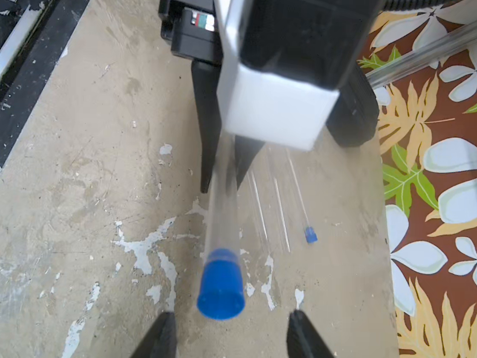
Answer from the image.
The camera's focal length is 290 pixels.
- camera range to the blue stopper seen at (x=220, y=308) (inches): 4
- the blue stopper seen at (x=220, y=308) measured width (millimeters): 15
